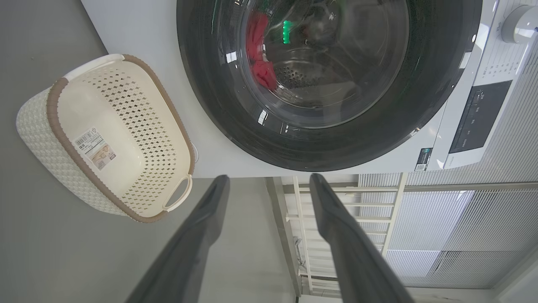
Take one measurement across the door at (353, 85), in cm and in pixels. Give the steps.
Physical size ≈ 46.5 cm
Opposite edges: (191, 85), (454, 85)
Apparent size = 454 − 191 = 263 px
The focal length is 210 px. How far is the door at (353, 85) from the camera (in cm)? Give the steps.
Depth = focal length × physical size ÷ apparent size = 210 × 46.5 ÷ 263 = 37.1 cm
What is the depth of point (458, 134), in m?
0.428
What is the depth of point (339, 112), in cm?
44.7
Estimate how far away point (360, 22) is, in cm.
36.1
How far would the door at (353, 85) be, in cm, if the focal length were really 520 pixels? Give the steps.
Depth = focal length × physical size ÷ apparent size = 520 × 46.5 ÷ 263 = 91.9 cm
